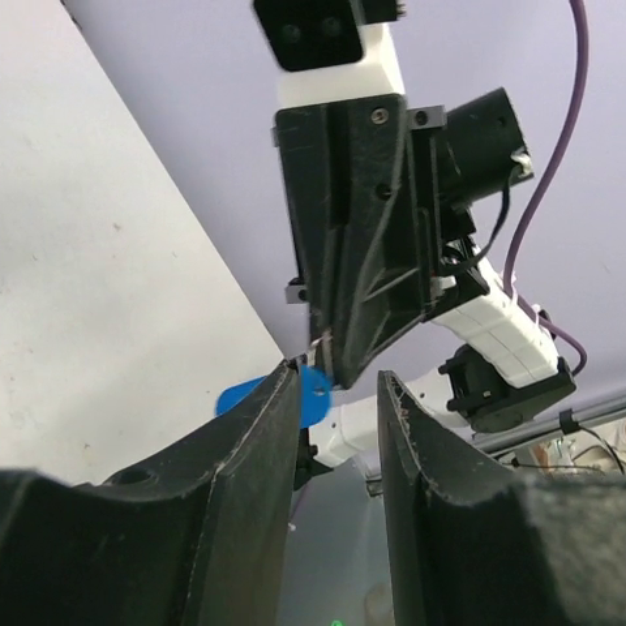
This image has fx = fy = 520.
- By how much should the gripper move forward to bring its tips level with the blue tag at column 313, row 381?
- 1.5 centimetres
